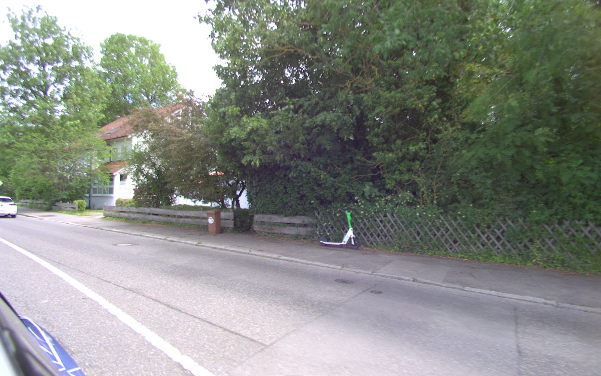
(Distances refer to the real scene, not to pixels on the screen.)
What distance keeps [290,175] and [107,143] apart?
1281 inches

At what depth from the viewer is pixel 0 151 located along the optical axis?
26574 millimetres

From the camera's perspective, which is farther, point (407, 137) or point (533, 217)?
point (407, 137)

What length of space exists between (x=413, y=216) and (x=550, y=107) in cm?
373

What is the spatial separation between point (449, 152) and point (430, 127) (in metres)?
0.95

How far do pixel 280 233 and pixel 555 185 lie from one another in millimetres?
7728

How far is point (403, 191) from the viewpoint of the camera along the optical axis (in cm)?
970

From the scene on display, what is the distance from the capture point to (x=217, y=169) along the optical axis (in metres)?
12.6

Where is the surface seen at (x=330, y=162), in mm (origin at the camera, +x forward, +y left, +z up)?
(9992, -1119, 755)

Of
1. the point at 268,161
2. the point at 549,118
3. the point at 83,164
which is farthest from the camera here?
the point at 83,164

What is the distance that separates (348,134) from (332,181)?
118 inches

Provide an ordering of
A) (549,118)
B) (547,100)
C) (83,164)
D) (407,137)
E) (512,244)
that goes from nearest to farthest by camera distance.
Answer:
(547,100) < (512,244) < (549,118) < (407,137) < (83,164)

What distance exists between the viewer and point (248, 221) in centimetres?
1339

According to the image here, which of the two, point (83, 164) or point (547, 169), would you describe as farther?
point (83, 164)

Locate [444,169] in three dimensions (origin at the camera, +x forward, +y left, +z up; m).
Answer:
(8.92, -4.24, 0.49)

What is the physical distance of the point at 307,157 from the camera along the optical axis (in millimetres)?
11347

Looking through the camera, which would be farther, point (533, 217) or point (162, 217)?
point (162, 217)

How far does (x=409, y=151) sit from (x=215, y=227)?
7.43 metres

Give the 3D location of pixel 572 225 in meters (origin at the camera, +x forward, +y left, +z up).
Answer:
(6.36, -5.65, -0.77)

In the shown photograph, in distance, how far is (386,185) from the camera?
983 centimetres

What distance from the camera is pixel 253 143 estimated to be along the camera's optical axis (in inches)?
376

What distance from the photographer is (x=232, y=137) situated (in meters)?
9.49

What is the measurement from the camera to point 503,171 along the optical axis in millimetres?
7063
